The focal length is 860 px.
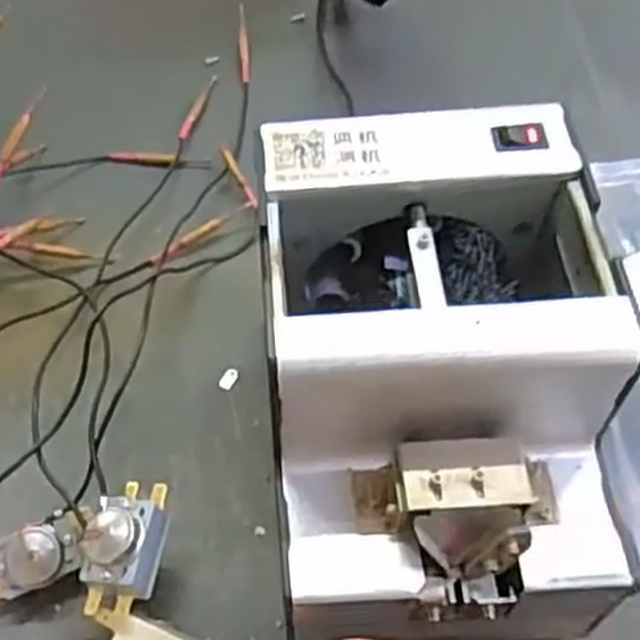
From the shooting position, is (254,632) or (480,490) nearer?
(480,490)

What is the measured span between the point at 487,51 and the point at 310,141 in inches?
11.93

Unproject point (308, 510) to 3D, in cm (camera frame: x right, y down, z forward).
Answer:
(-0.5, 7.5, 33.7)

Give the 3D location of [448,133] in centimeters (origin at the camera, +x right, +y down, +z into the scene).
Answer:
(5.0, -7.4, 35.4)

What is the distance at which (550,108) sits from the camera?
1.185ft

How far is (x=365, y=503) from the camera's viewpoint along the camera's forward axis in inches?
13.14

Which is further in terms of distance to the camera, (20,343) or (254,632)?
(20,343)

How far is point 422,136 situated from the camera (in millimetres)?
352

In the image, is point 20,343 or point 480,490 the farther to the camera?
point 20,343

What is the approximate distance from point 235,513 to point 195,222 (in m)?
0.172

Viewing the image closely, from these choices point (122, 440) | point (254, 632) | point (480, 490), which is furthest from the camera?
point (122, 440)

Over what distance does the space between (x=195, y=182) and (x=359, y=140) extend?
0.673ft

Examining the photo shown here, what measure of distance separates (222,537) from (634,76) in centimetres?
40.1

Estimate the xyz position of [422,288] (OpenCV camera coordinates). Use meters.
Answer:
(0.038, -0.012, 0.331)

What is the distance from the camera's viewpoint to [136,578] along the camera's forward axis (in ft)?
1.156

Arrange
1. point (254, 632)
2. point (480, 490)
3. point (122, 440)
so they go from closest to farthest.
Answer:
point (480, 490) < point (254, 632) < point (122, 440)

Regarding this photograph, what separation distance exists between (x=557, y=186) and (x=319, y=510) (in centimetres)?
15.7

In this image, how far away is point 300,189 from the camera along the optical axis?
1.118 feet

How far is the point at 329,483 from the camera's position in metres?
0.340

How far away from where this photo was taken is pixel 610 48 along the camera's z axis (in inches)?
23.52

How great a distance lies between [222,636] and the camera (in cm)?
38.1

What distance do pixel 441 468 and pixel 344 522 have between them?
4.7 cm

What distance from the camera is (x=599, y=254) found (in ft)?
1.069
